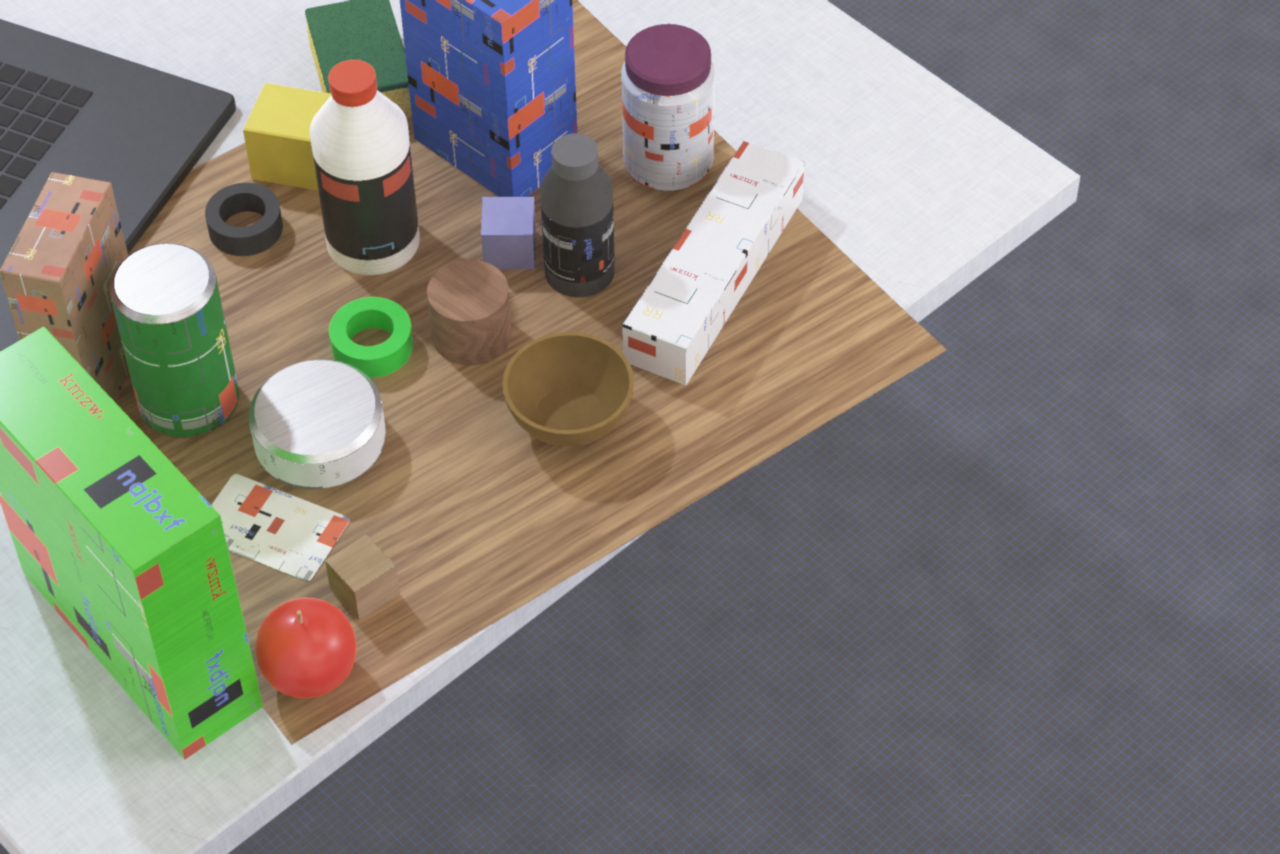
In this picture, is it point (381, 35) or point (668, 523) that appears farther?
point (668, 523)

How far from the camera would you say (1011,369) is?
272.7 centimetres

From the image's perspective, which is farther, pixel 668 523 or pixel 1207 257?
pixel 1207 257

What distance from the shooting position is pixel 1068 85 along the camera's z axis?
2977 mm

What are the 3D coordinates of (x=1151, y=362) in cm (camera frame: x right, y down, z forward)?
(52.0, -6.6, 273.1)

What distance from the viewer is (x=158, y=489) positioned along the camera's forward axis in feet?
4.832

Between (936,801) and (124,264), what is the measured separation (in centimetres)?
104.4

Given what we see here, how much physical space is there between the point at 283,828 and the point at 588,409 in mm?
807

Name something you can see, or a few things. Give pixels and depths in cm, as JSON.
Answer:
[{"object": "box", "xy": [122, 547], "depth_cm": 144.9}, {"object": "jar", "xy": [668, 107], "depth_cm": 180.3}]

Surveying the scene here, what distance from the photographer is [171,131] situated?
1.899 m

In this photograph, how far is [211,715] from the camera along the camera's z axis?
1.582 meters

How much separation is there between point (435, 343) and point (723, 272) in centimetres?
19.7

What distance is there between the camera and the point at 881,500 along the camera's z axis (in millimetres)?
2626

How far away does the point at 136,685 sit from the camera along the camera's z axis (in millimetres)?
1588

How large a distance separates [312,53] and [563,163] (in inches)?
12.15

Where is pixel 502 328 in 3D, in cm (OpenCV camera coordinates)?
(-9.0, -6.5, 176.8)

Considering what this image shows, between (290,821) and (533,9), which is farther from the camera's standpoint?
(290,821)

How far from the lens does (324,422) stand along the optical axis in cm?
170.6
